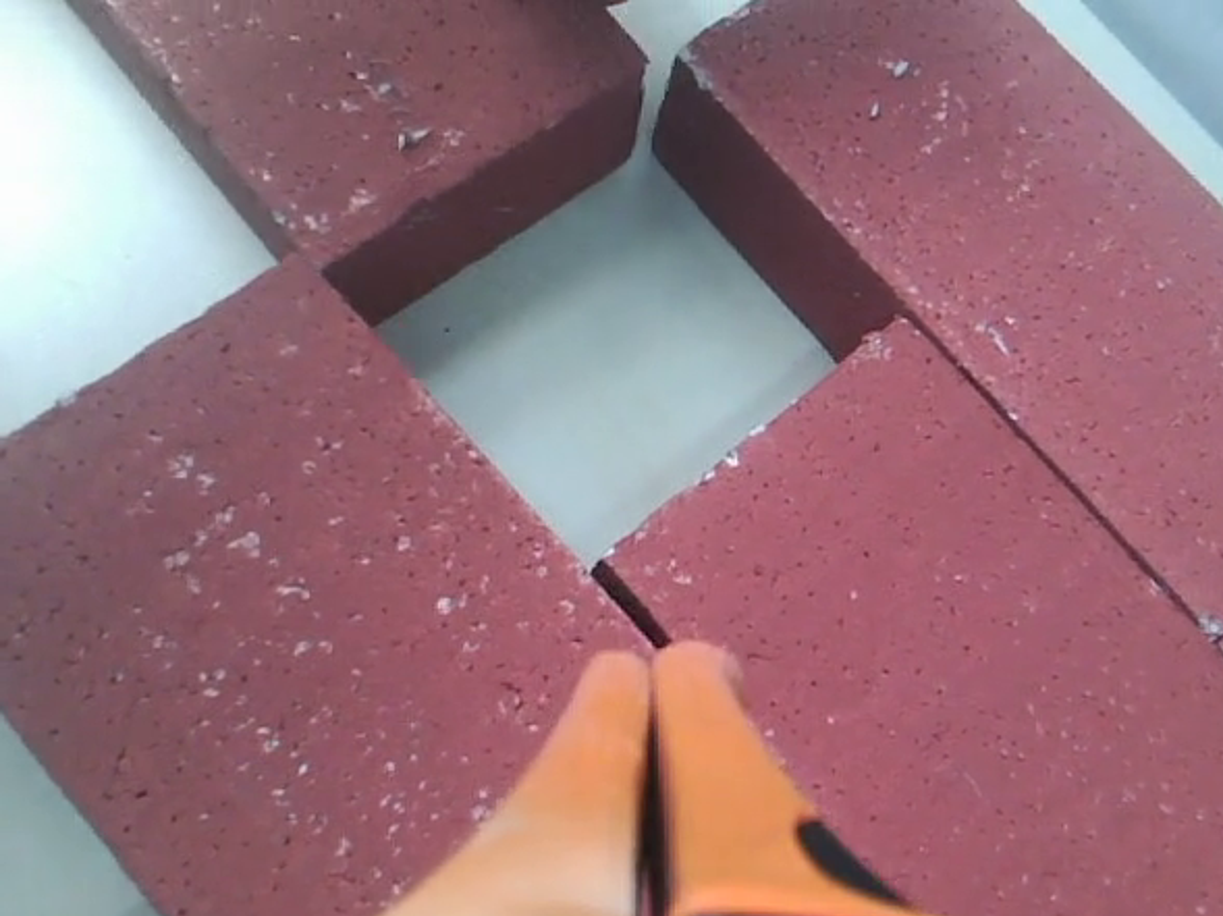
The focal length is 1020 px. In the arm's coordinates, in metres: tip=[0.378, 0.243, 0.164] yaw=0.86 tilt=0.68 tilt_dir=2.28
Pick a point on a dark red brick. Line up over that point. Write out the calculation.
Dark red brick: pixel (297, 634)
Where the gripper would land: (579, 757)
Offset right in the picture ≈ -0.066 m
Offset up in the picture ≈ 0.026 m
Picture right, in the arm's axes = (cos(yaw), sin(yaw)) = (cos(0.86), sin(0.86)) = (0.652, 0.758)
Picture up, in the arm's axes = (-sin(yaw), cos(yaw)) = (-0.758, 0.652)
Move = offset right × picture right + offset up × picture up = -0.066 × (0.652, 0.758) + 0.026 × (-0.758, 0.652) = (-0.063, -0.033) m
Goal = tip + move = (0.378, 0.243) + (-0.063, -0.033) = (0.315, 0.210) m
Length of the move = √((-0.063)² + (-0.033)²) = 0.071 m
Already lined up (within 0.02 m)? 0.071 ≥ 0.02, so no
